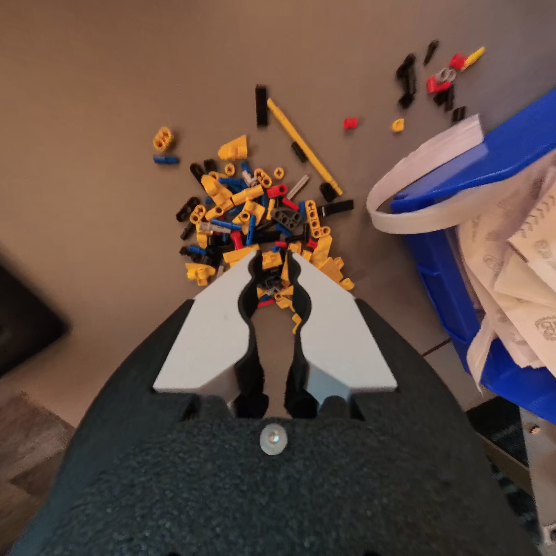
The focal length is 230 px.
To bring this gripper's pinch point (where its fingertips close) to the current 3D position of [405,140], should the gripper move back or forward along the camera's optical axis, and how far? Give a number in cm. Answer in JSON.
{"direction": "forward", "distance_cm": 3.9}

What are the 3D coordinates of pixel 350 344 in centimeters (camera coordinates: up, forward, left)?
(-2.2, 7.6, -2.4)

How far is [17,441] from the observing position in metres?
1.027

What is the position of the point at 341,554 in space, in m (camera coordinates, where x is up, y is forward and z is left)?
(-0.043, 0.036, -0.010)

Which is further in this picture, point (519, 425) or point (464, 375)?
point (519, 425)

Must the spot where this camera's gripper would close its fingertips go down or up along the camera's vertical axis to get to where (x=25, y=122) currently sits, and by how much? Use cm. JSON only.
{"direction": "up", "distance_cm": 8.9}

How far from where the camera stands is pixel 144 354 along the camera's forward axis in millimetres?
72

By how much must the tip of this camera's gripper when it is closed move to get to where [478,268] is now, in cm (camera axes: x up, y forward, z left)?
(-0.8, 2.0, -14.8)

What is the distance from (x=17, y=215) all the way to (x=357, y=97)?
0.884ft

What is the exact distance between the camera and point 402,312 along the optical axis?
0.243 meters

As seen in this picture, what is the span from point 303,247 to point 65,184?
0.187 meters

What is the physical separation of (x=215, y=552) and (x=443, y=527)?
1.47 inches

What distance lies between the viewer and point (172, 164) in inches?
6.91

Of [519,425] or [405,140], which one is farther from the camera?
[519,425]

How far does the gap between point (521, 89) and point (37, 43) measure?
1.152 ft

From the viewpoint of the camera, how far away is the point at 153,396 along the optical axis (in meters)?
0.062

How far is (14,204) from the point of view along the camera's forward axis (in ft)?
0.559

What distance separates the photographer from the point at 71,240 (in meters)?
0.183

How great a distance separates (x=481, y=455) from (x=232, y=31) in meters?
0.240

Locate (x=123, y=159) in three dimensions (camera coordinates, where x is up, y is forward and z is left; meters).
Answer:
(0.087, 0.171, 0.113)

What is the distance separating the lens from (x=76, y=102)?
0.157 metres

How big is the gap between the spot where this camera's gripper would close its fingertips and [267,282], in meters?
0.051

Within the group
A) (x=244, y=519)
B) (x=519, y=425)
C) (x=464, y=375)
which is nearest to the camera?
(x=244, y=519)

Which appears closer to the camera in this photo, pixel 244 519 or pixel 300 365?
pixel 244 519

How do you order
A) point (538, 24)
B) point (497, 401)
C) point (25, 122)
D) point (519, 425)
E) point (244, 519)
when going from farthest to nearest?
point (519, 425)
point (497, 401)
point (538, 24)
point (25, 122)
point (244, 519)

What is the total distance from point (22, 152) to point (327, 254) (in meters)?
0.233

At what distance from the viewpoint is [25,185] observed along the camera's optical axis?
168 millimetres
